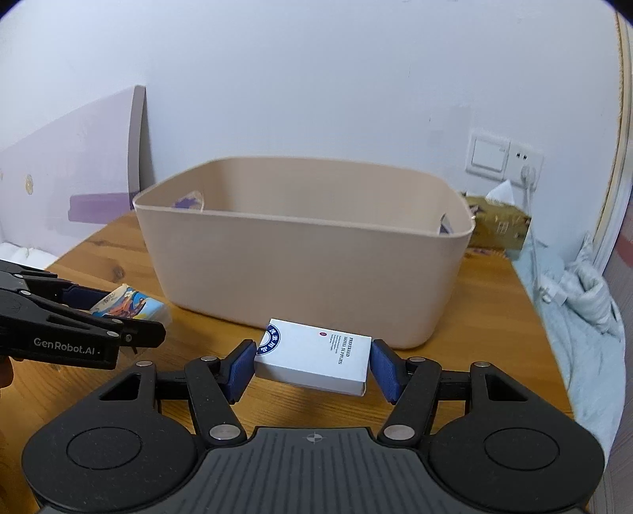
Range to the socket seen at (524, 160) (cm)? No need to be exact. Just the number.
46
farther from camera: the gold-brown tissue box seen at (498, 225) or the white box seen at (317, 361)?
gold-brown tissue box
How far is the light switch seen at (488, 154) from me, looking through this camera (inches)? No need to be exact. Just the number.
19
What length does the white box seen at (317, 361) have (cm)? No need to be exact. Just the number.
5
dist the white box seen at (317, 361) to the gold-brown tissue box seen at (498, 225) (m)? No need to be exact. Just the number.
0.40
